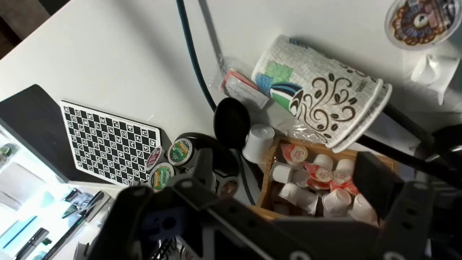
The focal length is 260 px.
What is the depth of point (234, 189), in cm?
48.7
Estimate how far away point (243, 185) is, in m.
0.534
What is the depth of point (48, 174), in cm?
125.5
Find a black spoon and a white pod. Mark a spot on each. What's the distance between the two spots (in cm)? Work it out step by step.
Black spoon: pixel (231, 122), depth ~ 39.3 cm
White pod: pixel (258, 142), depth ~ 39.0 cm
Gap in the image plane ~ 5.0 cm
Depth gap = 39.3 - 39.0 = 0.3 cm
Straight-line distance = sqrt(gap in the image plane**2 + depth gap**2) = sqrt(5.0**2 + 0.3**2) = 5.0 cm
